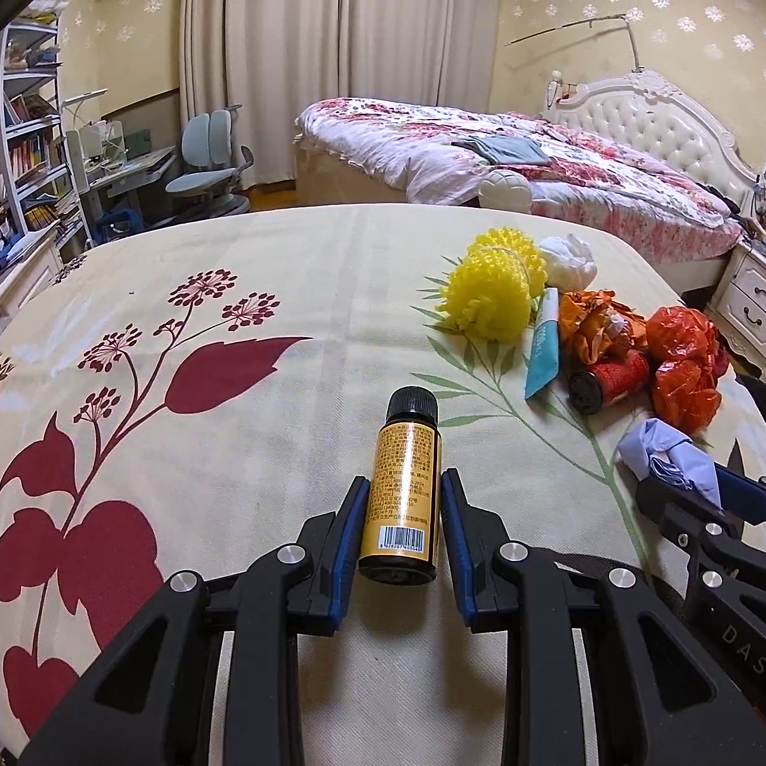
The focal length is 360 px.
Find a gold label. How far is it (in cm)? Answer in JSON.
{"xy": [404, 488], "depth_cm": 10.6}
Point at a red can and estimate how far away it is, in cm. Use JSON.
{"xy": [607, 381], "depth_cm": 15.4}
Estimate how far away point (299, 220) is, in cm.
32.6
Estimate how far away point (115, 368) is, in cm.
17.8
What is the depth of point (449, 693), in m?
0.087
